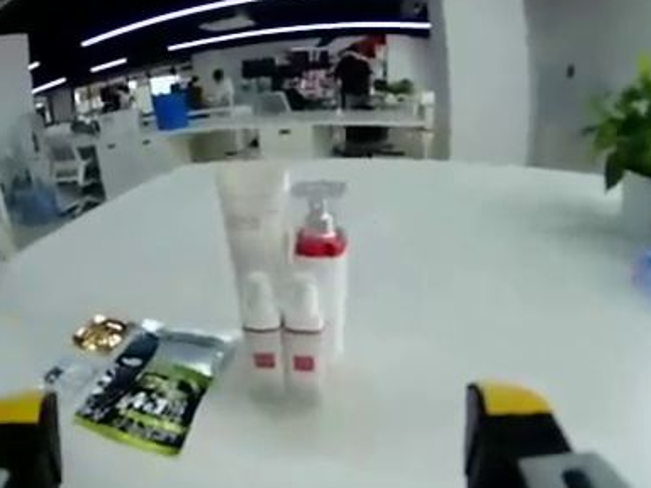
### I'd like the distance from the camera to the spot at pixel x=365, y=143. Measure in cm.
It's about 335.6cm away.

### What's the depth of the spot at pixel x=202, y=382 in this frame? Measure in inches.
Close to 11.5in.

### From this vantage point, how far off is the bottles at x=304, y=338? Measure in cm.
Roughly 24.2cm.

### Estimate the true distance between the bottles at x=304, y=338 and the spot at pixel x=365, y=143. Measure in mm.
3310mm or so.

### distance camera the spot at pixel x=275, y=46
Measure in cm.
It's about 487.4cm away.

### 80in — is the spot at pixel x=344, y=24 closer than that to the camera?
no

